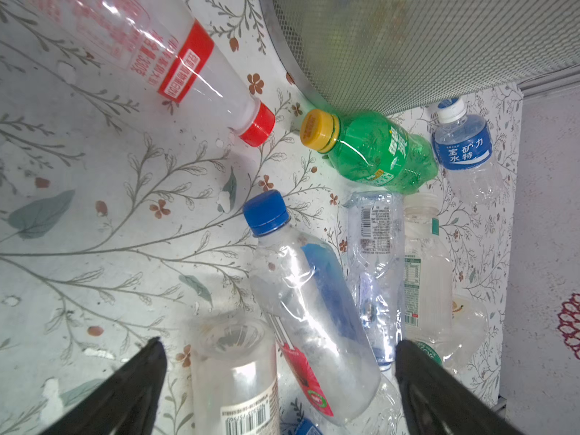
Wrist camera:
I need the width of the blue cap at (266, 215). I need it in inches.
1.1 inches
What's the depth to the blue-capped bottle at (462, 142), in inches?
13.0 inches
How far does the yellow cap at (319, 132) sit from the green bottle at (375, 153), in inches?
2.2 inches
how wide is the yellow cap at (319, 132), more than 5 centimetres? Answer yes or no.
no
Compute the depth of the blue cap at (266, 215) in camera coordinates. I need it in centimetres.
16.4 centimetres
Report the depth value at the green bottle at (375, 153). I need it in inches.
8.3 inches
